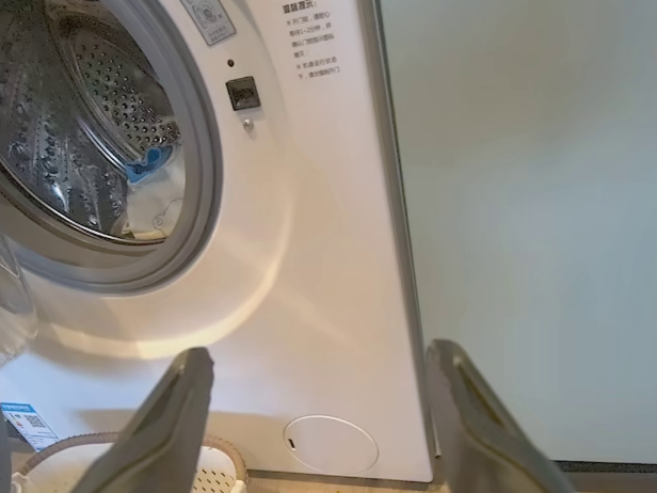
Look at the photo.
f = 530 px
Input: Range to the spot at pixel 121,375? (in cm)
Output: About 59.5 centimeters
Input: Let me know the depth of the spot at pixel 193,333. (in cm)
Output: About 54.6 centimeters
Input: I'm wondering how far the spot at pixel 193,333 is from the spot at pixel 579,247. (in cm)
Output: About 37.7 centimeters
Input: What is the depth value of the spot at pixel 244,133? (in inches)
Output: About 16.3 inches
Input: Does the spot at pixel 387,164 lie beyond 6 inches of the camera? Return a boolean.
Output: True
